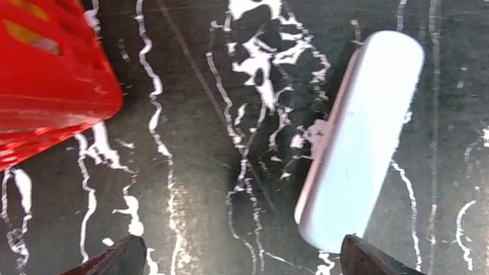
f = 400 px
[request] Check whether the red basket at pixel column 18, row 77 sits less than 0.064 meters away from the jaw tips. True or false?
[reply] false
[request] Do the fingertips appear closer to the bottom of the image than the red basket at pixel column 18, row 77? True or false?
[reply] true
